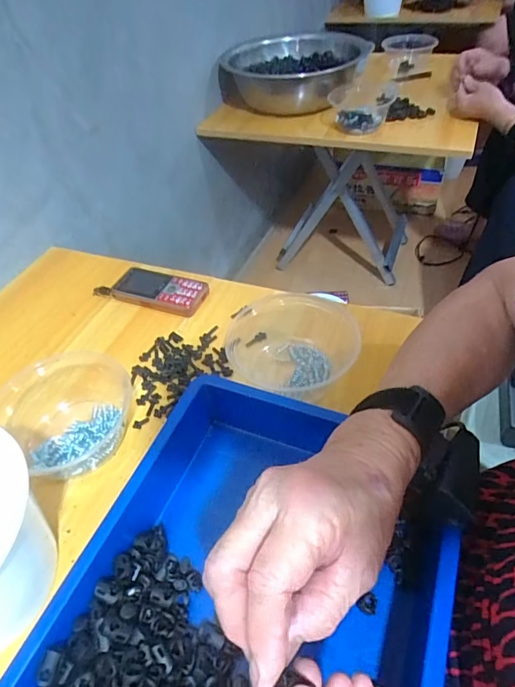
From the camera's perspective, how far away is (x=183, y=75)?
1043mm

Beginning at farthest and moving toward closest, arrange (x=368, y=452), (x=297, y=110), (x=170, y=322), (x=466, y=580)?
(x=297, y=110), (x=170, y=322), (x=466, y=580), (x=368, y=452)

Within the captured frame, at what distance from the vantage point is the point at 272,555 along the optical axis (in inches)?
8.13

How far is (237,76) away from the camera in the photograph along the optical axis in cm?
100.1

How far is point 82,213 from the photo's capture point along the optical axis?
792 mm

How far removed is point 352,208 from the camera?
53.22 inches

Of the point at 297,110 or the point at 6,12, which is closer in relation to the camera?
the point at 6,12

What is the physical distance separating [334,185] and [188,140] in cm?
39.9

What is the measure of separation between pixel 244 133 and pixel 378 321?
25.90 inches

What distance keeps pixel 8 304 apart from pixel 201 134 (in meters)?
0.625

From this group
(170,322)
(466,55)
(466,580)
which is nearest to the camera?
(466,580)

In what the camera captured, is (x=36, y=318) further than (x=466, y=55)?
No

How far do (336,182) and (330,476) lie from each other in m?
1.099

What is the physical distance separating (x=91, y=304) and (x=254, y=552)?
1.615 ft

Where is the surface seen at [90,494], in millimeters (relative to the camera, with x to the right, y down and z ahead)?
(-159, 143, 422)

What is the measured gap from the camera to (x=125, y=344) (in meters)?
0.559

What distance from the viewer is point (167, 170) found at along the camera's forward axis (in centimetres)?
106.4

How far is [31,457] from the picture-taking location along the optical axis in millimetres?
442

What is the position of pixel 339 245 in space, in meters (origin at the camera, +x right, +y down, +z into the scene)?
(0.284, -0.341, 1.545)

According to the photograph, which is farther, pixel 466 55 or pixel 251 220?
pixel 251 220

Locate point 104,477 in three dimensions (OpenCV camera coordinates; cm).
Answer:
(-15.0, 13.1, 43.3)

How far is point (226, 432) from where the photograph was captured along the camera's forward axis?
0.451m

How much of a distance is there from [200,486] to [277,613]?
0.728 ft
